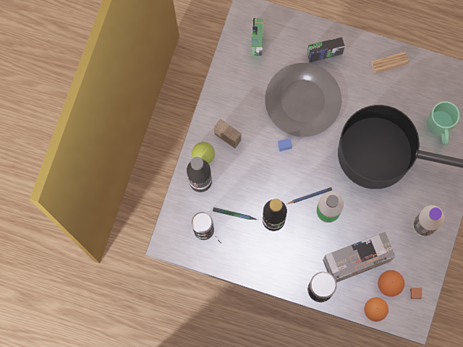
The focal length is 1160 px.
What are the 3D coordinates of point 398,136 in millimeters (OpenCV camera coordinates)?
(436, -98, 3041)

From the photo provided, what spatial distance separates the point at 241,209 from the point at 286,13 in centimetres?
54.6

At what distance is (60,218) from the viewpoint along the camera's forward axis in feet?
9.230

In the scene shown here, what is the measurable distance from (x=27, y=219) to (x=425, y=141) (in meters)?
1.310

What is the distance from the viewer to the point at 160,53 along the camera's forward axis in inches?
137.18

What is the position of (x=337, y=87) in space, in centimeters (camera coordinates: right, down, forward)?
(27.9, -22.8, 306.0)

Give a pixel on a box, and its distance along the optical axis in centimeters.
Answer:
(325, 49), 302.0 centimeters

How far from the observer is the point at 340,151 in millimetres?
2944

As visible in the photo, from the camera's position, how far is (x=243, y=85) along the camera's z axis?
307.8 centimetres

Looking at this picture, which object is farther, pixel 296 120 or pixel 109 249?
pixel 109 249

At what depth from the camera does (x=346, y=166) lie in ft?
9.629

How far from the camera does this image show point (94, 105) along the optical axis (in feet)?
9.151

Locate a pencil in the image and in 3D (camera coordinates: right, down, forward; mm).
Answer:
[310,195], at (205, 57, 3008)

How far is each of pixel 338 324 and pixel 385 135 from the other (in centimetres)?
76.5

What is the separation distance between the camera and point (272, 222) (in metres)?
2.863

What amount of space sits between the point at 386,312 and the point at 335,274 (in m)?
0.170

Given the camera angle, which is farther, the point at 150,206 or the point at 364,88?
the point at 150,206

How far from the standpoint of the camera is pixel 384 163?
3027mm

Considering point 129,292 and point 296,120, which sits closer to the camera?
point 296,120
